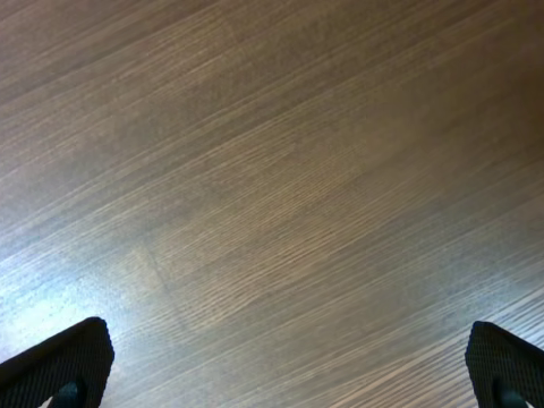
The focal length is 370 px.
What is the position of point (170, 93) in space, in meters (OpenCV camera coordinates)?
(-0.093, -0.101, 0.341)

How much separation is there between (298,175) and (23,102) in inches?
10.41

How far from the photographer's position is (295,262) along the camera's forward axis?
33.6cm

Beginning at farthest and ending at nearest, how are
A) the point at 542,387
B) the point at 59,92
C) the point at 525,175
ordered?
the point at 59,92
the point at 525,175
the point at 542,387

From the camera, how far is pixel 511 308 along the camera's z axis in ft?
1.066

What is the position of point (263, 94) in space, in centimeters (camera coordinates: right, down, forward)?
(-0.7, -10.0, 33.6)

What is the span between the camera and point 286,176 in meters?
0.336

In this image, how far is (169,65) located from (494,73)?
0.975 feet

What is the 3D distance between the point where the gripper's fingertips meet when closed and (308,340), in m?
0.260

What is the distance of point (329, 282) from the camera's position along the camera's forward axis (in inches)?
13.18

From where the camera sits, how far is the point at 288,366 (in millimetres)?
339

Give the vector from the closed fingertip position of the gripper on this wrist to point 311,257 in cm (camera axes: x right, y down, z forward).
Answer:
(3.1, 1.5, 24.1)

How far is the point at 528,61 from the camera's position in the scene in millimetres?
320

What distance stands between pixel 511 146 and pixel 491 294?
0.136 metres

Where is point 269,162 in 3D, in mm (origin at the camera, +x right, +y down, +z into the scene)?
(-2, -38, 336)

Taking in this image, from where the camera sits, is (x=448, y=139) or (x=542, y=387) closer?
(x=542, y=387)

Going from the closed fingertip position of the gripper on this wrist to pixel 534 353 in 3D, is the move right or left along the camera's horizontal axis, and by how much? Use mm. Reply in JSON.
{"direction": "right", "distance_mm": 48}

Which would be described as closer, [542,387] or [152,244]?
[542,387]

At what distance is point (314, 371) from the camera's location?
1.106 feet

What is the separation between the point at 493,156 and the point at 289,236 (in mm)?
200

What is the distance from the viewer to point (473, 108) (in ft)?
1.062

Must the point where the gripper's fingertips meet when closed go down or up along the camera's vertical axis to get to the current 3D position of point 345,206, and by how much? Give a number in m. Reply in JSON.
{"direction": "up", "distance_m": 0.032}

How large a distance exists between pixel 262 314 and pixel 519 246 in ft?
0.800

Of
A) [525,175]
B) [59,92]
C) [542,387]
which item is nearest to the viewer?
[542,387]

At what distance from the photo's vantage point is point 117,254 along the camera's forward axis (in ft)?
1.139

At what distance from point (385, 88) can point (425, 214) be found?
0.120 meters
